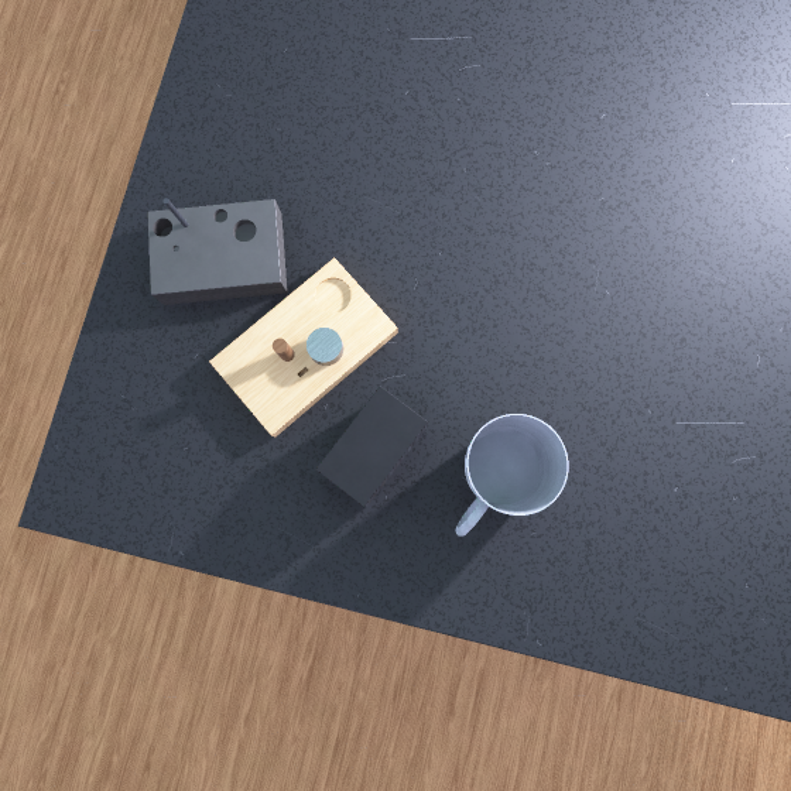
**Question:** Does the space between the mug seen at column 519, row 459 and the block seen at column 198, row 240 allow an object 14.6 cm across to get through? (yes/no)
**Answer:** yes

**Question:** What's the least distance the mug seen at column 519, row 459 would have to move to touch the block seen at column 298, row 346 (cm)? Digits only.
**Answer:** 14.7

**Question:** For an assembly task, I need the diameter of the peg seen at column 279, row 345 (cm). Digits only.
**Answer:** 1.6

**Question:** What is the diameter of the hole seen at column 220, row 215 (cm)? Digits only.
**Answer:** 1.6

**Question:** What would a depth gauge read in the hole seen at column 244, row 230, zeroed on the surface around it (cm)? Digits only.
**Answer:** 1.1

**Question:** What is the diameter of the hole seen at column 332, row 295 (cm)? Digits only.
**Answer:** 4.1

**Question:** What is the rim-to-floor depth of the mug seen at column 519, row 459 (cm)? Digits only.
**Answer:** 9.1

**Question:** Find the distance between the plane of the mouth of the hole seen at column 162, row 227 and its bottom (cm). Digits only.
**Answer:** 2.3

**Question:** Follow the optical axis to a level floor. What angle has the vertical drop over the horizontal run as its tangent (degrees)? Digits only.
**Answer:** 81

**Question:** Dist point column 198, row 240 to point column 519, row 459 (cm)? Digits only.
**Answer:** 42.9

